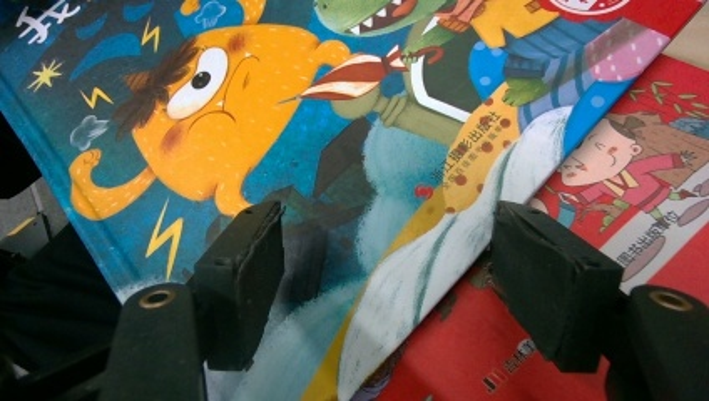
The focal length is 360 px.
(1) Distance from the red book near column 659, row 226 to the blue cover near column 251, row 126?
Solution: ~12.7 cm
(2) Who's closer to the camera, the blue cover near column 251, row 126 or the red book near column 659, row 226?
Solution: the red book
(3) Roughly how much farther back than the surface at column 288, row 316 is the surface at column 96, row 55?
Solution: ~8.3 cm
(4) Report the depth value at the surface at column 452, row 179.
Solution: ~9.9 cm
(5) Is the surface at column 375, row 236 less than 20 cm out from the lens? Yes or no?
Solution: yes
